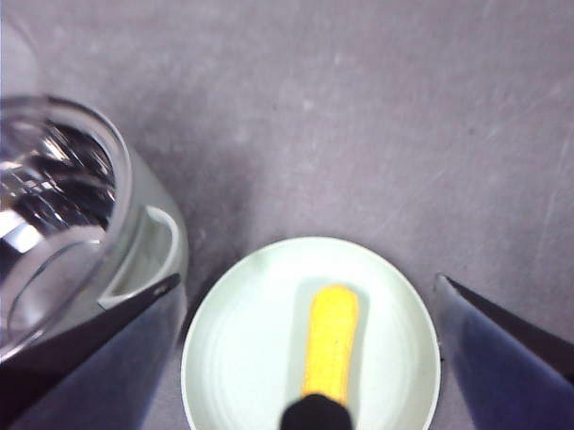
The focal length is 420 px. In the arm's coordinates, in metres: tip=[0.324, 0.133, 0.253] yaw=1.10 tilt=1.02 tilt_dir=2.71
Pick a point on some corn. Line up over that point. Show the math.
Corn: pixel (334, 312)
Going straight down, the gripper lands at: (324, 417)
Error right in the picture ≈ 0.009 m
Error up in the picture ≈ 0.071 m
Picture right, in the arm's axes = (cos(yaw), sin(yaw)) = (cos(1.10), sin(1.10)) = (0.454, 0.891)
Picture up, in the arm's axes = (-sin(yaw), cos(yaw)) = (-0.891, 0.454)
Move = error right · picture right + error up · picture up = 0.009 · (0.454, 0.891) + 0.071 · (-0.891, 0.454) = (-0.059, 0.040) m
Goal = tip + move = (0.324, 0.133) + (-0.059, 0.040) = (0.265, 0.173) m
Length of the move = √((-0.059)² + 0.040²) = 0.071 m
Lined up before the move (within 0.02 m)? 0.071 ≥ 0.02, so no
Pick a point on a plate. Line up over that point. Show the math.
Plate: pixel (243, 355)
Going straight down, the gripper lands at: (324, 417)
Error right in the picture ≈ -0.067 m
Error up in the picture ≈ 0.052 m
Picture right, in the arm's axes = (cos(yaw), sin(yaw)) = (cos(1.10), sin(1.10)) = (0.454, 0.891)
Picture up, in the arm's axes = (-sin(yaw), cos(yaw)) = (-0.891, 0.454)
Move = error right · picture right + error up · picture up = -0.067 · (0.454, 0.891) + 0.052 · (-0.891, 0.454) = (-0.077, -0.036) m
Goal = tip + move = (0.324, 0.133) + (-0.077, -0.036) = (0.247, 0.097) m
Length of the move = √((-0.077)² + (-0.036)²) = 0.085 m
Lined up before the move (within 0.02 m)? 0.085 ≥ 0.02, so no
